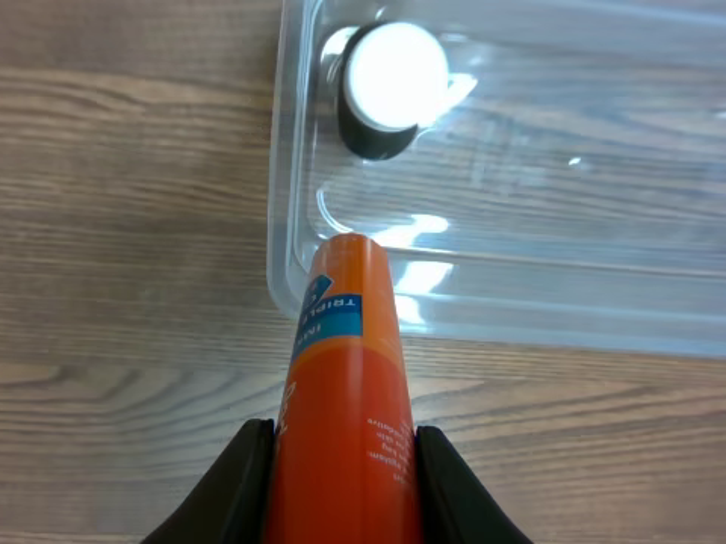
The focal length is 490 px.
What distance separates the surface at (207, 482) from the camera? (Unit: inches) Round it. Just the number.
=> 3
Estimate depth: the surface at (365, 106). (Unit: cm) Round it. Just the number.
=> 15
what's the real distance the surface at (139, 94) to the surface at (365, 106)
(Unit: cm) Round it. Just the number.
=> 15
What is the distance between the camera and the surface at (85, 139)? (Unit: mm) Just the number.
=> 244
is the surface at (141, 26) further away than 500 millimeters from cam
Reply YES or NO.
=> NO
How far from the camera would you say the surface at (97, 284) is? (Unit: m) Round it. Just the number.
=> 0.26
